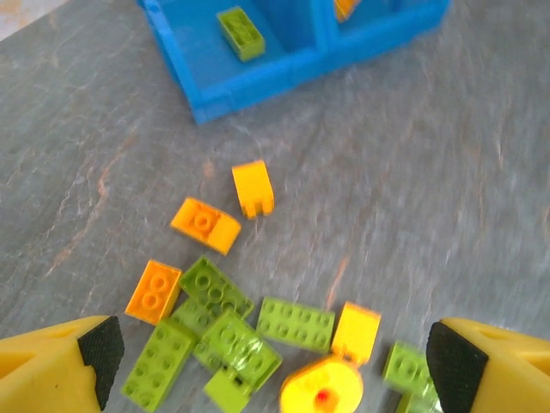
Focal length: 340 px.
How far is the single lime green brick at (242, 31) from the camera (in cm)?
41.4
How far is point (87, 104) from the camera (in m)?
0.397
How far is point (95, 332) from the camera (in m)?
0.081
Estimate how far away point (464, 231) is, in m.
0.327
